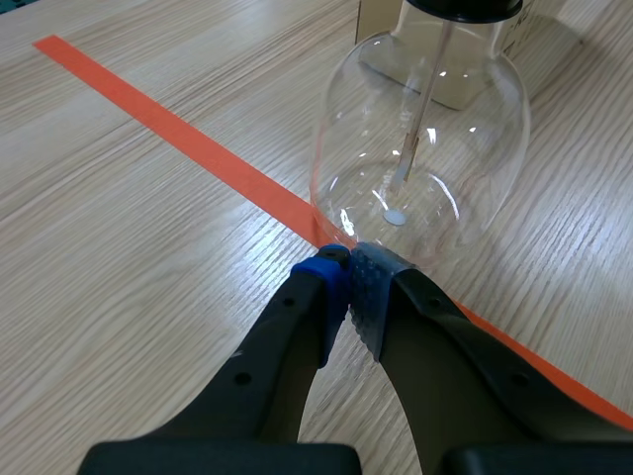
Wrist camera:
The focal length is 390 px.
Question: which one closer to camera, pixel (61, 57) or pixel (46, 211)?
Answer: pixel (46, 211)

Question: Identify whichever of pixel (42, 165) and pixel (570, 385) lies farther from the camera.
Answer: pixel (42, 165)

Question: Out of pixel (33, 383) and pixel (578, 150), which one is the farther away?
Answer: pixel (578, 150)

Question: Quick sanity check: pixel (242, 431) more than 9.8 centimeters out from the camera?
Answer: no

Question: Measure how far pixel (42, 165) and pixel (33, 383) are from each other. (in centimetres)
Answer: about 13.4 centimeters

